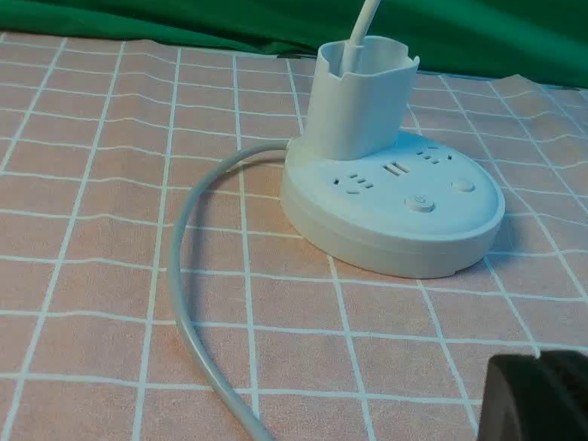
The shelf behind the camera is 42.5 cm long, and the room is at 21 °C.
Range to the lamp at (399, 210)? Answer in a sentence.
I'd say 14.9 inches.

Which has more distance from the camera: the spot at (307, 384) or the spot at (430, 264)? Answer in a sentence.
The spot at (430, 264) is more distant.

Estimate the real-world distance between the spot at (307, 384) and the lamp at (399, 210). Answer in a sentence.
They're about 4.8 inches apart.

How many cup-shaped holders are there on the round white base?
There is one cup-shaped holder.

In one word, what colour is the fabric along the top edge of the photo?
Green

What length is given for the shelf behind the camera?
42.5 cm

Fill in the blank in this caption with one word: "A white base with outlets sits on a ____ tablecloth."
Checked

